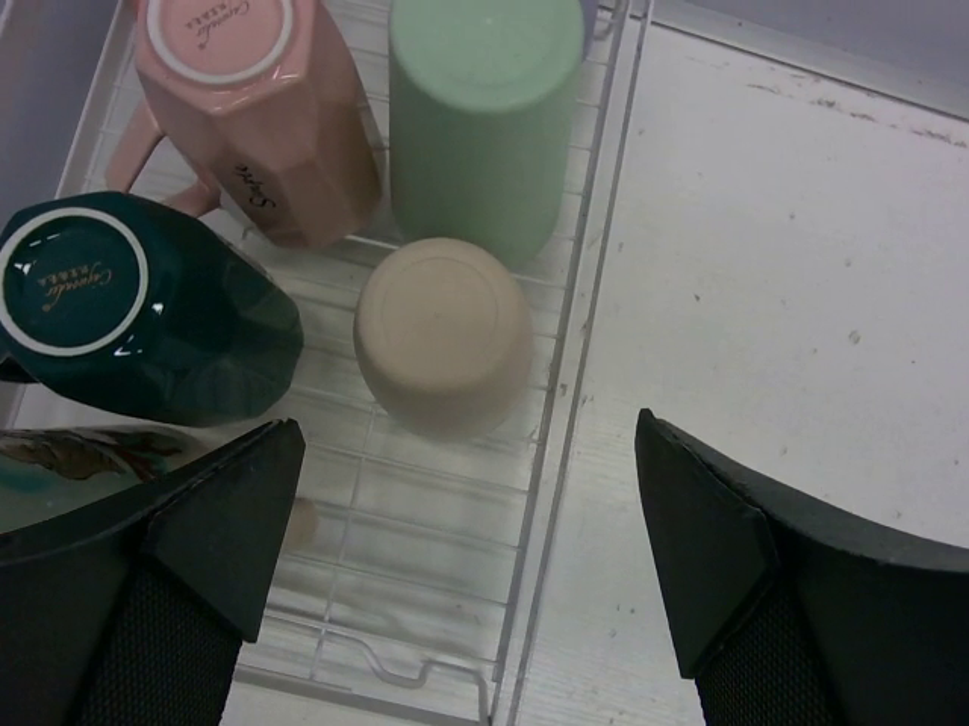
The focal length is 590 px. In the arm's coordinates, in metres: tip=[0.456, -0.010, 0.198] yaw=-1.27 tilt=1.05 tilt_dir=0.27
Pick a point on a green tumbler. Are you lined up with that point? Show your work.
Green tumbler: at (485, 115)
Spot straight below the gripper: (459, 479)
Error right in the image ≈ 0.007 m
Error up in the image ≈ 0.103 m
Image right, in the arm's axes = (cos(yaw), sin(yaw)) = (cos(-1.27), sin(-1.27)) = (0.296, -0.955)
Image up, in the arm's axes = (-sin(yaw), cos(yaw)) = (0.955, 0.296)
Move = error right * image right + error up * image up = 0.007 * (0.296, -0.955) + 0.103 * (0.955, 0.296) = (0.100, 0.024) m
Target = tip + move = (0.456, -0.010) + (0.100, 0.024) = (0.556, 0.014) m
Length of the move = sqrt(0.100^2 + 0.024^2) = 0.103 m
Lined up (within 0.02 m)? 0.103 >= 0.02, so no
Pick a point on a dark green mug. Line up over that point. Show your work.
Dark green mug: at (138, 310)
Spot straight below the gripper: (459, 479)
Error right in the image ≈ -0.097 m
Error up in the image ≈ 0.047 m
Image right, in the arm's axes = (cos(yaw), sin(yaw)) = (cos(-1.27), sin(-1.27)) = (0.296, -0.955)
Image up, in the arm's axes = (-sin(yaw), cos(yaw)) = (0.955, 0.296)
Move = error right * image right + error up * image up = -0.097 * (0.296, -0.955) + 0.047 * (0.955, 0.296) = (0.016, 0.107) m
Target = tip + move = (0.456, -0.010) + (0.016, 0.107) = (0.472, 0.097) m
Length of the move = sqrt(0.016^2 + 0.107^2) = 0.108 m
Already lined up (within 0.02 m)? 0.108 >= 0.02, so no
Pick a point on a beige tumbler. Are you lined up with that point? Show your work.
Beige tumbler: at (442, 335)
Spot straight below the gripper: (459, 479)
Error right in the image ≈ -0.006 m
Error up in the image ≈ 0.042 m
Image right, in the arm's axes = (cos(yaw), sin(yaw)) = (cos(-1.27), sin(-1.27)) = (0.296, -0.955)
Image up, in the arm's axes = (-sin(yaw), cos(yaw)) = (0.955, 0.296)
Move = error right * image right + error up * image up = -0.006 * (0.296, -0.955) + 0.042 * (0.955, 0.296) = (0.038, 0.018) m
Target = tip + move = (0.456, -0.010) + (0.038, 0.018) = (0.494, 0.008) m
Length of the move = sqrt(0.038^2 + 0.018^2) = 0.042 m
Lined up (within 0.02 m)? 0.042 >= 0.02, so no
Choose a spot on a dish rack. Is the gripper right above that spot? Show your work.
Dish rack: at (582, 378)
Spot straight below the gripper: (459, 479)
Error right in the image ≈ 0.070 m
Error up in the image ≈ 0.056 m
Image right, in the arm's axes = (cos(yaw), sin(yaw)) = (cos(-1.27), sin(-1.27)) = (0.296, -0.955)
Image up, in the arm's axes = (-sin(yaw), cos(yaw)) = (0.955, 0.296)
Move = error right * image right + error up * image up = 0.070 * (0.296, -0.955) + 0.056 * (0.955, 0.296) = (0.074, -0.050) m
Target = tip + move = (0.456, -0.010) + (0.074, -0.050) = (0.530, -0.060) m
Length of the move = sqrt(0.074^2 + (-0.050)^2) = 0.089 m
Lined up (within 0.02 m)? 0.089 >= 0.02, so no
